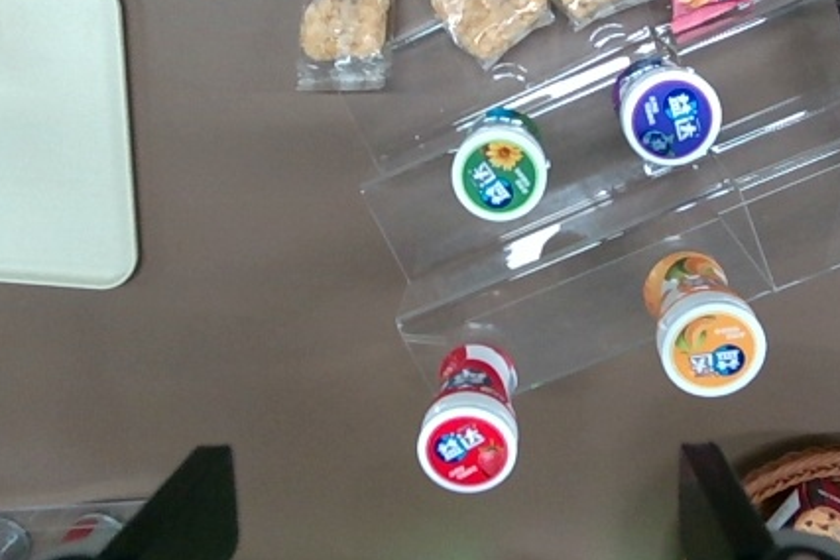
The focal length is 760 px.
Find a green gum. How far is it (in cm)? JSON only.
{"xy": [504, 171], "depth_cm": 43.6}
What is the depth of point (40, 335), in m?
0.662
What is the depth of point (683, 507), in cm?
13.6
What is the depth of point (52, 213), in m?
0.629
